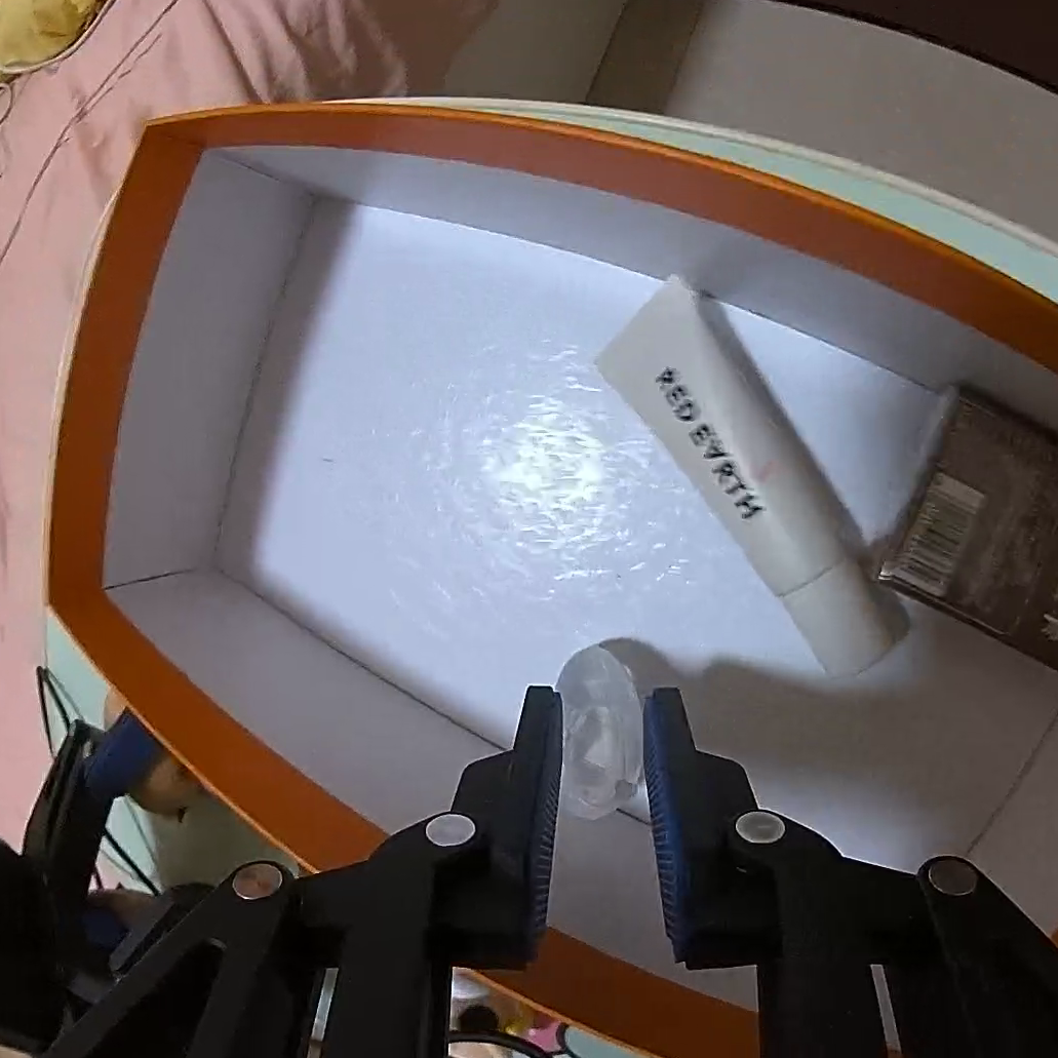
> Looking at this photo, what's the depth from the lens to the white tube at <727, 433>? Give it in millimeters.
130 mm from the camera.
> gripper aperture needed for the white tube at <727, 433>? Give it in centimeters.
Just about 2.5 cm.
